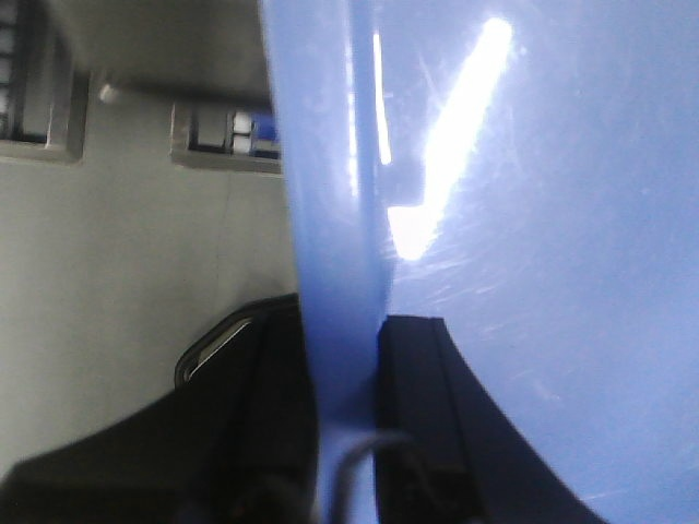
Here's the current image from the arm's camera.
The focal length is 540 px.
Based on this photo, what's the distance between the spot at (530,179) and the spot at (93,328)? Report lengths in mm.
1000 millimeters
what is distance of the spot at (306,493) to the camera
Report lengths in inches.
3 inches
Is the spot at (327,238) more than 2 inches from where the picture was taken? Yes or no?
yes
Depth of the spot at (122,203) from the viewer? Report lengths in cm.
98 centimeters
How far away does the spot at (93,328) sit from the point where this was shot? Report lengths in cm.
100 centimeters
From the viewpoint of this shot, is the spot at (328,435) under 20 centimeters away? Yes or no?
yes
